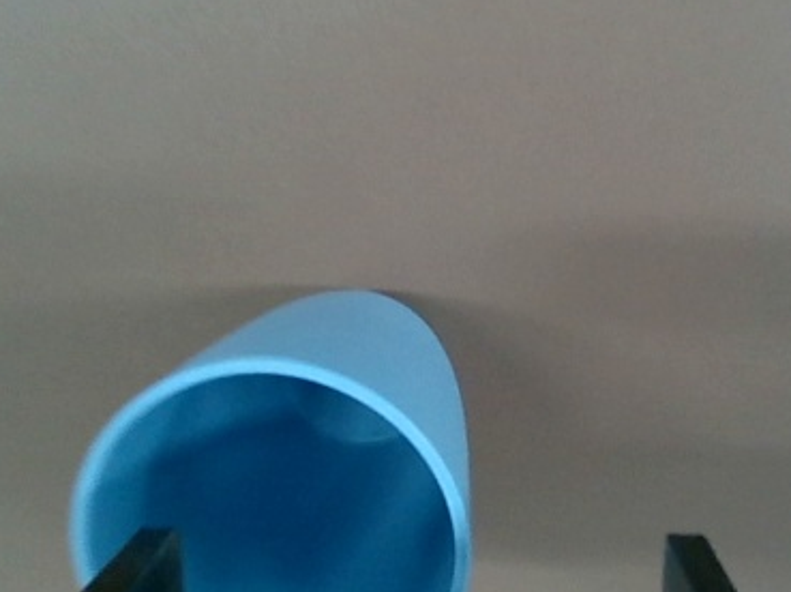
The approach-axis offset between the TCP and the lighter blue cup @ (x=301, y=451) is 0.091 m.
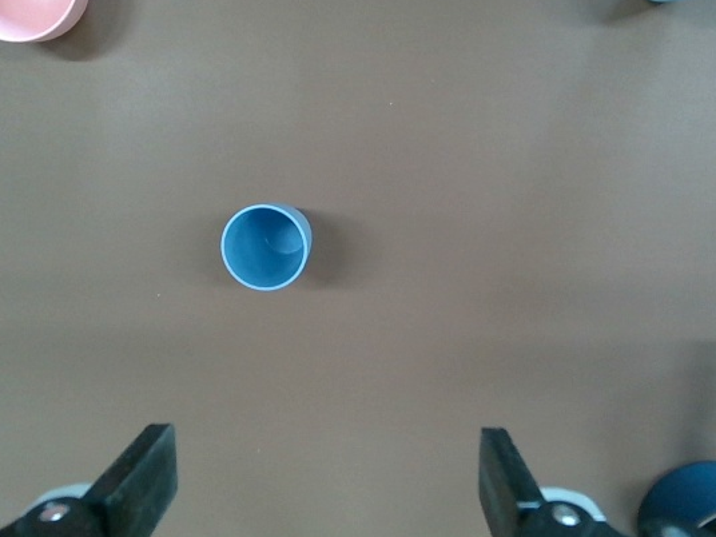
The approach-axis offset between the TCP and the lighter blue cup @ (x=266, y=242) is 0.405 m.
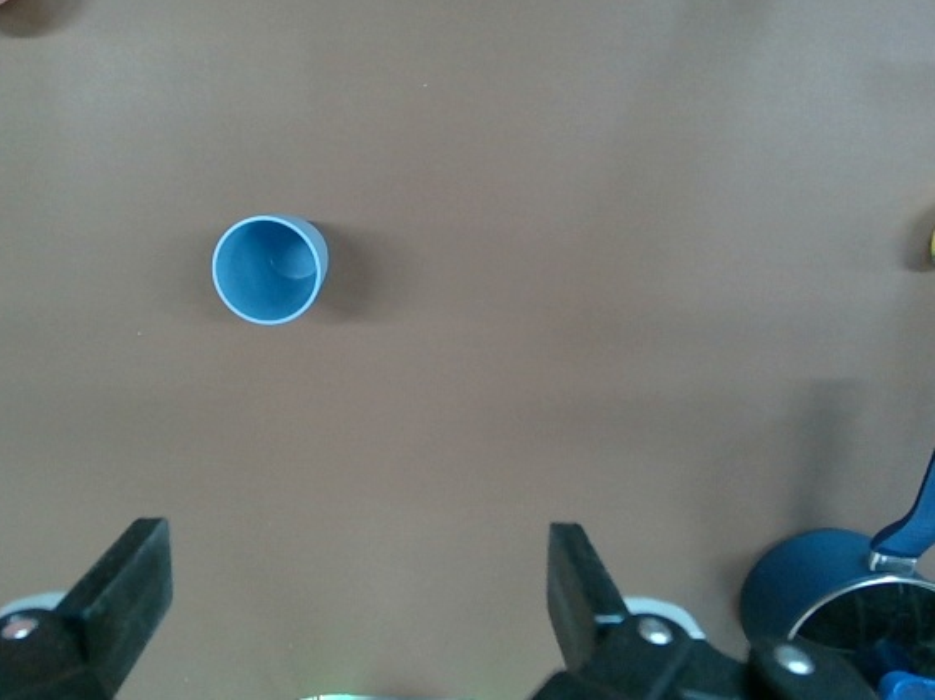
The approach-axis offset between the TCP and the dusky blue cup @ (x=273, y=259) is 0.401 m.
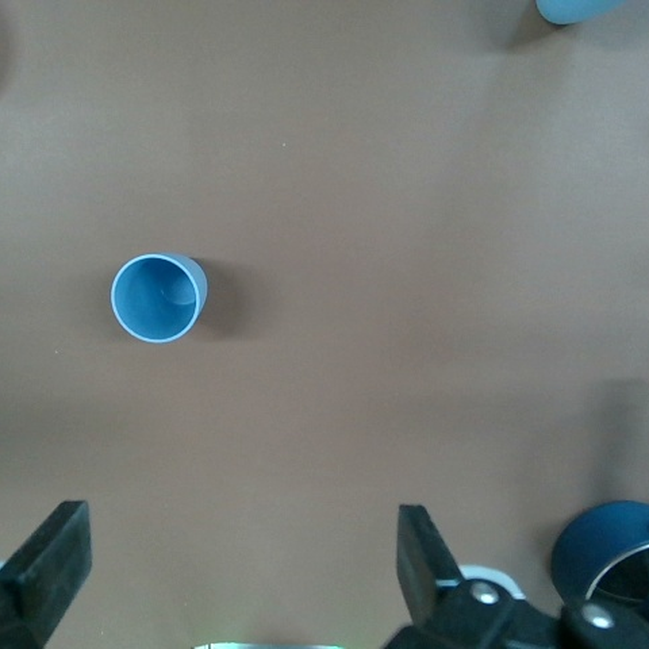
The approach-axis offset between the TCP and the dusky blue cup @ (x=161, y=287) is 0.398 m.
